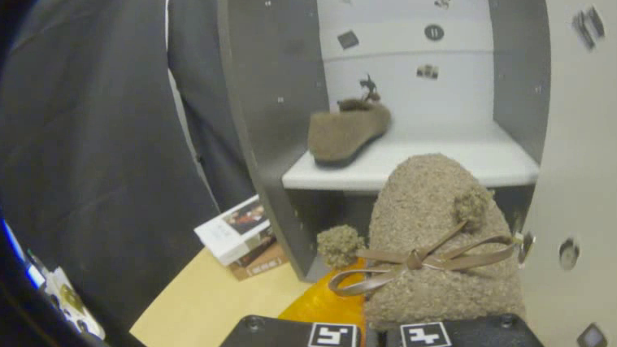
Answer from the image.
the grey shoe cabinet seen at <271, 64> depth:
329 mm.
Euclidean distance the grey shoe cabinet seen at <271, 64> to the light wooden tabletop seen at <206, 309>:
589 mm.
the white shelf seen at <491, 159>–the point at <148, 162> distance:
1074 mm.
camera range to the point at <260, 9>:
281 mm.
